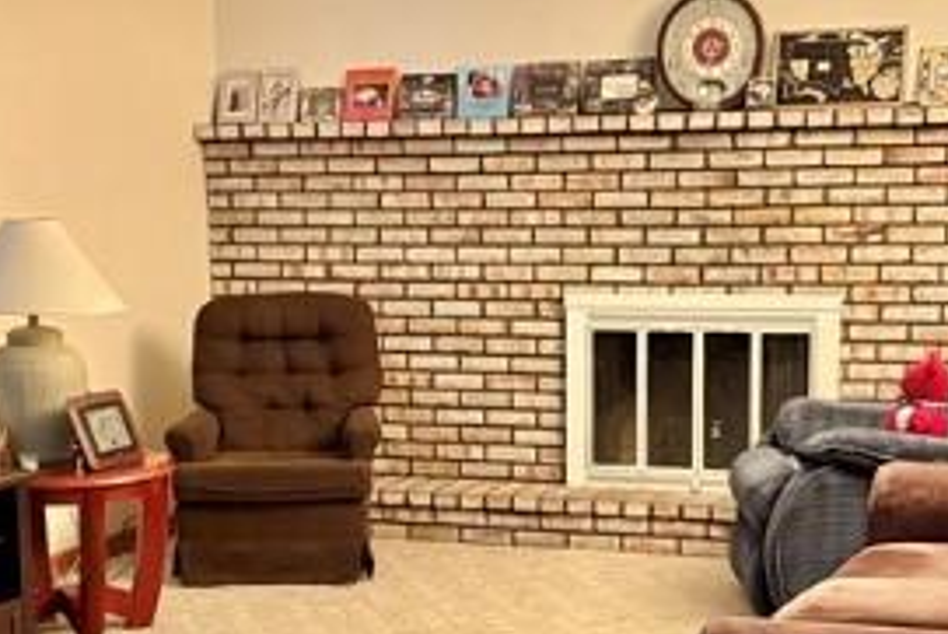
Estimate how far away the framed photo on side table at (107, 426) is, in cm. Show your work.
Endpoints: (91, 391), (114, 470)
True size ≈ 23.8 cm
Apparent size = √((114 − 91)² + (470 − 391)²) = 82 px
Focal length ≈ 2080 px
Depth = focal length × true size ÷ apparent size = 2080 × 23.8 ÷ 82 = 603.7 cm
